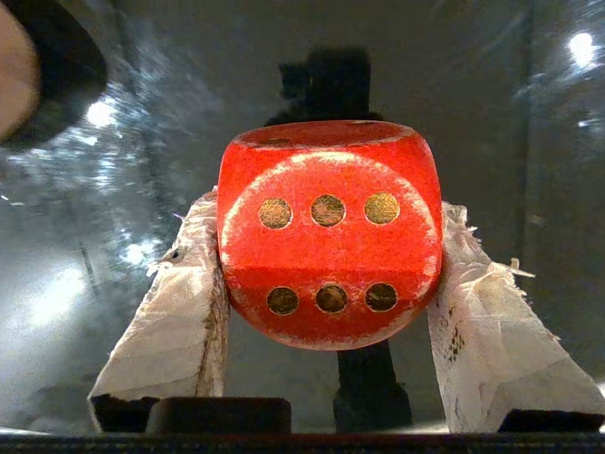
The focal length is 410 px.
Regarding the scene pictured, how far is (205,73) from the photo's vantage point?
148 mm

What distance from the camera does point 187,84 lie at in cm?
14.9

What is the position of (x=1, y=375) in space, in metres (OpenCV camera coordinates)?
(-0.151, 0.074, 0.195)

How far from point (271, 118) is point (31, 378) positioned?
172mm

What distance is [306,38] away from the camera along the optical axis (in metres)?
0.14

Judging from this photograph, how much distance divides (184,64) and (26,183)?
8.6cm

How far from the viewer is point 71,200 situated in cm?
16.7

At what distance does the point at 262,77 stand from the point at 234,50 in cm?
1.3

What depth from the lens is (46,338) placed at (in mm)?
187

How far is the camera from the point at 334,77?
0.15 metres

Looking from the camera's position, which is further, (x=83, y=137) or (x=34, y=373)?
(x=34, y=373)

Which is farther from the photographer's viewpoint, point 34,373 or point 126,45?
point 34,373

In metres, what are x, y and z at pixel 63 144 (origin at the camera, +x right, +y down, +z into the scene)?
(-0.098, -0.034, 0.161)

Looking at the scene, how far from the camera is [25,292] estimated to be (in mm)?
181

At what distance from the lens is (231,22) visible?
0.462ft

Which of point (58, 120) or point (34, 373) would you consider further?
point (34, 373)

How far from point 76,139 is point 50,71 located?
2.6 centimetres

